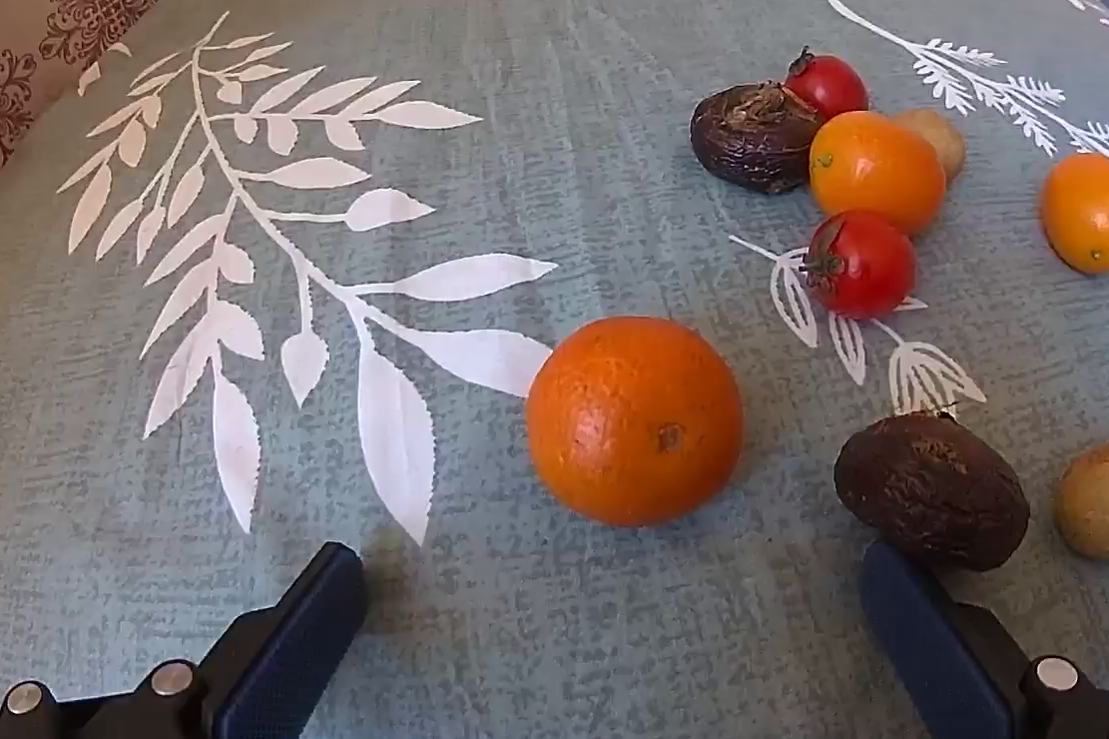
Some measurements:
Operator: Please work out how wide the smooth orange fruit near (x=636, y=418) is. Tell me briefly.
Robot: roughly 4 centimetres
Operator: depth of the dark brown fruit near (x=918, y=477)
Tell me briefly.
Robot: Maybe 9 centimetres.
